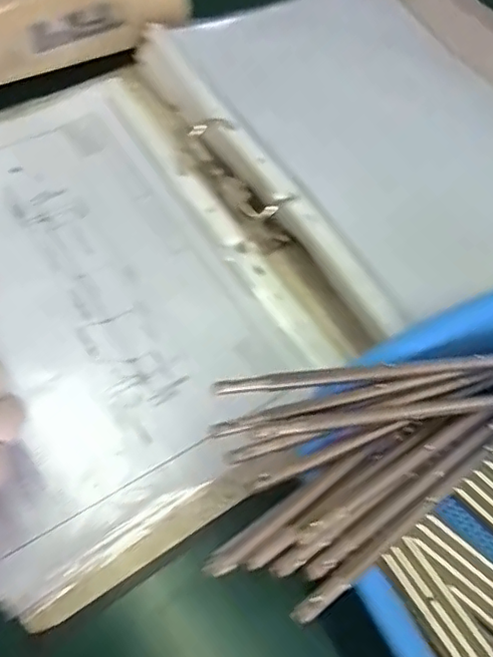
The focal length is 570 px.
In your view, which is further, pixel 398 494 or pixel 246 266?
pixel 246 266

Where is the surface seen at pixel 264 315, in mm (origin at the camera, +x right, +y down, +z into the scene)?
(10, -9, 374)

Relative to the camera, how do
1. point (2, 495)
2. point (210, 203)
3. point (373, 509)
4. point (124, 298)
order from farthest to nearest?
point (210, 203) → point (124, 298) → point (2, 495) → point (373, 509)

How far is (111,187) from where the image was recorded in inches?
15.58

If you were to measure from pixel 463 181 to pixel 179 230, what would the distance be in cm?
22.7

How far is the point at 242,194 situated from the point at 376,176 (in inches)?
4.80

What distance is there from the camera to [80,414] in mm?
319

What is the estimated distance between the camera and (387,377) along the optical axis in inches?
11.70

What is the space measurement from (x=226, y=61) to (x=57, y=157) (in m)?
0.157

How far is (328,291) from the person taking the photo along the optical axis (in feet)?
1.309

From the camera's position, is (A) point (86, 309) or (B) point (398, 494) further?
(A) point (86, 309)

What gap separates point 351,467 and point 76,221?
243 mm

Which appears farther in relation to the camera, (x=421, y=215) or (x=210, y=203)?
(x=421, y=215)

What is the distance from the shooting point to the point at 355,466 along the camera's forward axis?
27.0 centimetres

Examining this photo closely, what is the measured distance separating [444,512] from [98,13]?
1.349ft

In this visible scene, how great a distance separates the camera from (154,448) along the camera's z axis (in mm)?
319

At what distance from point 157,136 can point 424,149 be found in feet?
0.681

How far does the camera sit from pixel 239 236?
39.9cm

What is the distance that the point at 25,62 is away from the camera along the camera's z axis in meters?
0.405

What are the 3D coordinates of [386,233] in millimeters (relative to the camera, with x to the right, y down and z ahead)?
(107, -76, 472)

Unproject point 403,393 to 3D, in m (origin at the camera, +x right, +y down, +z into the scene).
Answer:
(0.076, 0.032, 0.300)

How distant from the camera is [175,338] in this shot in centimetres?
35.5

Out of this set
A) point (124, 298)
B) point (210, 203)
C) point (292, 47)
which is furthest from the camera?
point (292, 47)
